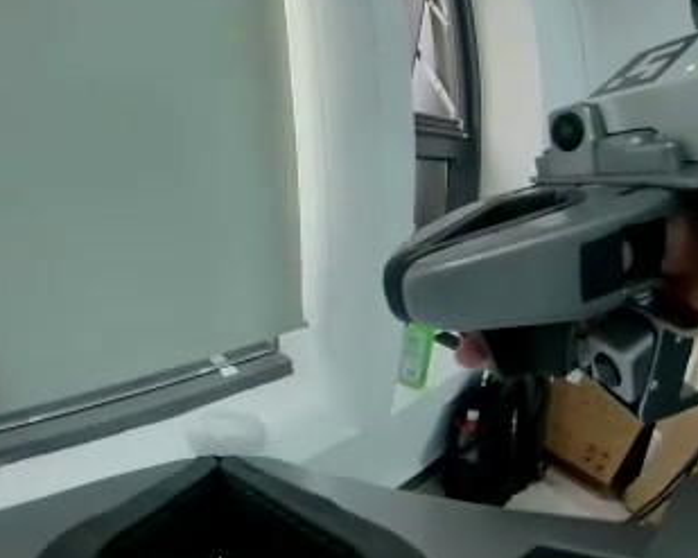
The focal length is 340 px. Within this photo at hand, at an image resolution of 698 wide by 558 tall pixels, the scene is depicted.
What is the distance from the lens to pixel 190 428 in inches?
25.75

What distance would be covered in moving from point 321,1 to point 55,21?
1.515 ft

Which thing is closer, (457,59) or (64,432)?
(64,432)

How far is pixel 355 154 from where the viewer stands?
61.5cm

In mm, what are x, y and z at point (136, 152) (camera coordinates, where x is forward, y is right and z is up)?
(469, -333, 220)

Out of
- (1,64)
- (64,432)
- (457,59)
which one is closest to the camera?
(1,64)

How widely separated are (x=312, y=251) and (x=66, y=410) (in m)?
0.716

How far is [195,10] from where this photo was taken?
0.475m

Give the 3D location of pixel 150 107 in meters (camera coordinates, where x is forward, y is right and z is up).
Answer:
(0.467, -0.306, 0.298)

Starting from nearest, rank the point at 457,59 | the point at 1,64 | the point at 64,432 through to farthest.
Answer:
1. the point at 1,64
2. the point at 64,432
3. the point at 457,59

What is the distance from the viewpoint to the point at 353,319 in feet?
2.375

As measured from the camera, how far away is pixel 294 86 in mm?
642

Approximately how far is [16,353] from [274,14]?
31.81 inches

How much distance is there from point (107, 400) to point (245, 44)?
2.863ft

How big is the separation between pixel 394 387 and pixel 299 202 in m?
0.450

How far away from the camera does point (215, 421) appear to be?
66.2cm

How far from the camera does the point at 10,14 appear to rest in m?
0.271

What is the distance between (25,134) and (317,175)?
53.2cm

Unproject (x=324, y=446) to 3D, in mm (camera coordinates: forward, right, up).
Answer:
(720, -37, -366)

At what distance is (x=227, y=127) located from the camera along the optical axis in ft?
1.865

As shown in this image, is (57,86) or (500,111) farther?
(500,111)

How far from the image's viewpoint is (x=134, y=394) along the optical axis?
71.7 centimetres

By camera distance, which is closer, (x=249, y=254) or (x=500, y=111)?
(x=249, y=254)
